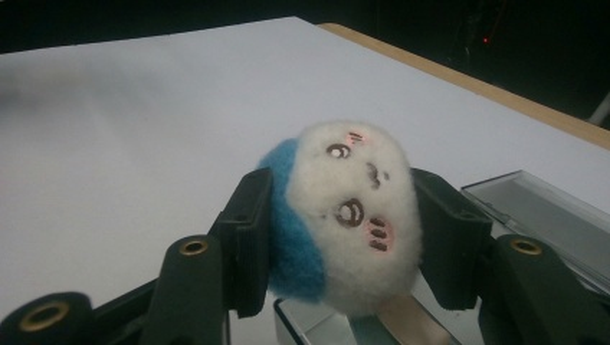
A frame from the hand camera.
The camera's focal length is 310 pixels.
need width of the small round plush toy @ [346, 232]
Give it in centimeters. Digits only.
3.8
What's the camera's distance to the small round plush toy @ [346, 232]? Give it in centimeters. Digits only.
7.1
